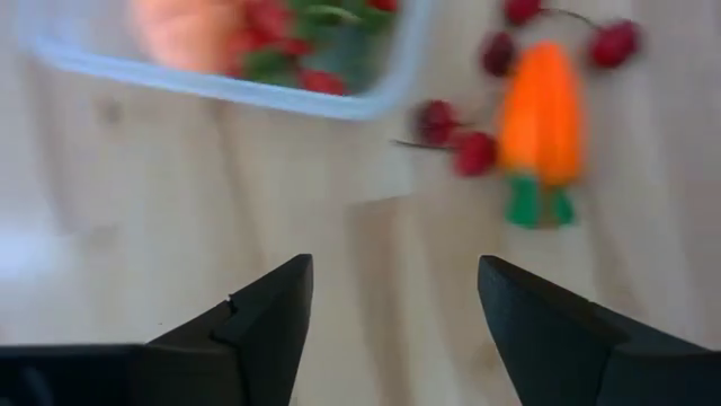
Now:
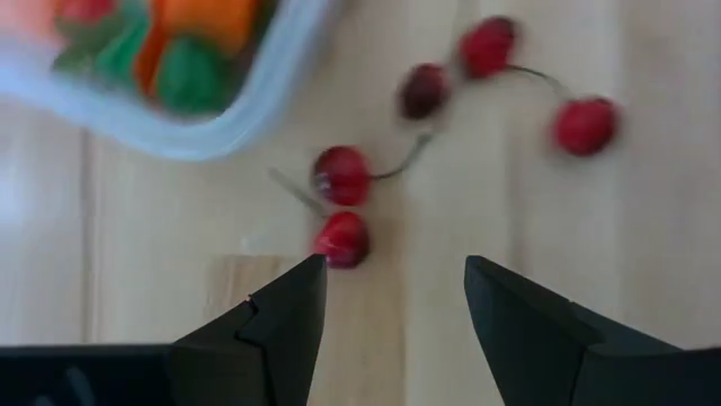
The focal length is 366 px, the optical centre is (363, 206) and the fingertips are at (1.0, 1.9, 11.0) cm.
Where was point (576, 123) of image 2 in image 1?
[606, 45]
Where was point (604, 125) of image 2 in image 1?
[628, 42]
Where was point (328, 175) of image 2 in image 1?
[431, 123]
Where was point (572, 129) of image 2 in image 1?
[604, 50]
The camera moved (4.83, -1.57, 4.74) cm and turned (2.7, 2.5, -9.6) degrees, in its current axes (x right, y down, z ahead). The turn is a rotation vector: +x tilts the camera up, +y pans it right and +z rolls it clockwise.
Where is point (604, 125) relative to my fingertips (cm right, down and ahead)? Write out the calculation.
In image 1: (628, 42)
Lens distortion: too large to triangulate
Depth ≈ 14.3 cm
Right of the camera = (x - centre x) * depth / focal length = (604 - 363) * 14.3 / 366 = 9.4 cm
Down from the camera = (y - centre y) * depth / focal length = (125 - 206) * 14.3 / 366 = -3.2 cm
From the fingertips = (right, down, depth) - fingertips = (9.4, -3.2, 14.3) - (1.0, 1.9, 11.0) = (8.4, -5.1, 3.3) cm
Between the fingers? no
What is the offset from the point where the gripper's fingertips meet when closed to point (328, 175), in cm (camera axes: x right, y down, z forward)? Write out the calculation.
In image 1: (431, 123)
Lens distortion: small
With the camera's turn undone = (431, 123) rotated by (-2.7, -2.5, 9.6) degrees = (425, 152)
Disparity in x = 425 - 328 = 97 px
Pixels from centre = 425 - 363 = 62 px
Depth = (focal length * move right - pixels from centre * move ahead) / disparity = (366 * 4.83 - 62 * 4.74) / 97 = (1767.78 - 293.88) / 97 = 1473.9 / 97 = 15.2 cm
Right of the camera = (x - centre x) * depth / focal length = (328 - 363) * 15.2 / 366 = -1.5 cm
Down from the camera = (y - centre y) * depth / focal length = (175 - 206) * 15.2 / 366 = -1.3 cm
From the fingertips = (right, down, depth) - fingertips = (-1.5, -1.3, 15.2) - (1.0, 1.9, 11.0) = (-2.5, -3.2, 4.2) cm
Between the fingers? no
